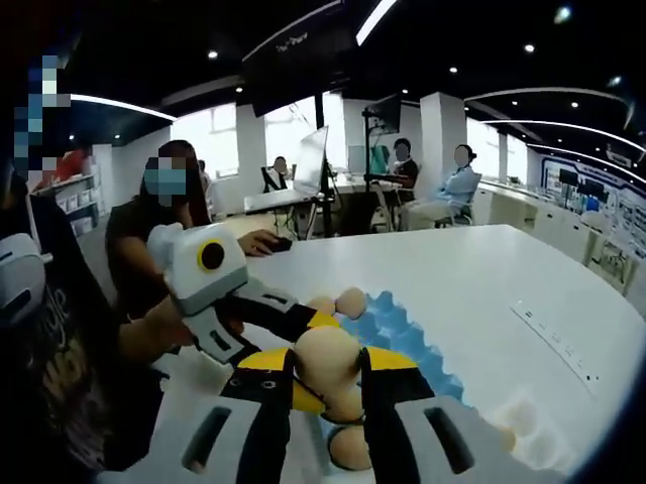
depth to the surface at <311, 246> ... 60.7 cm
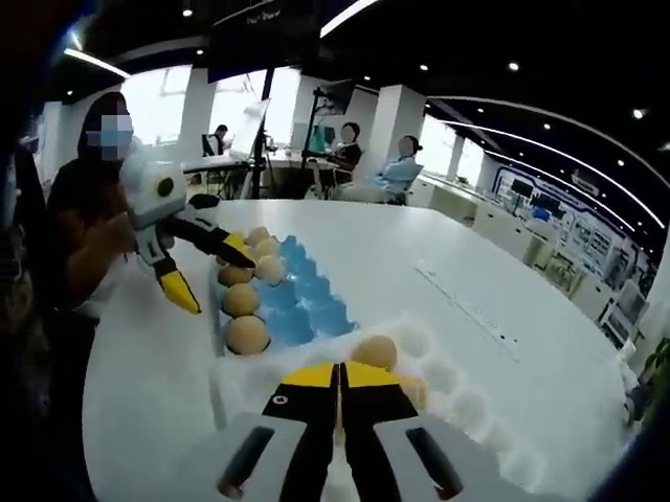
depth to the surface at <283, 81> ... 323.4 cm
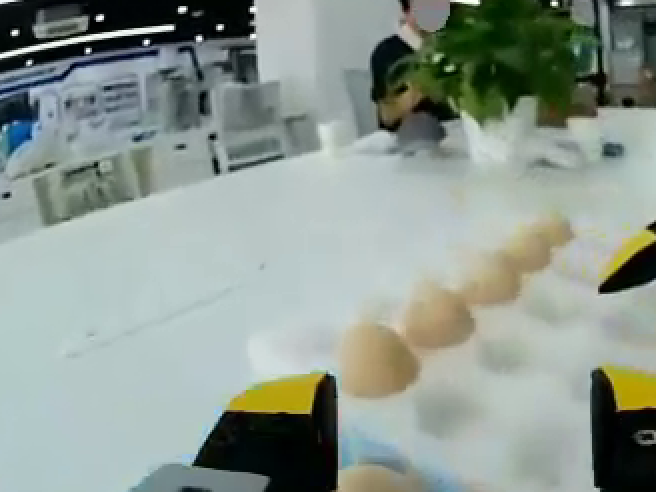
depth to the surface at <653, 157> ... 60.9 cm
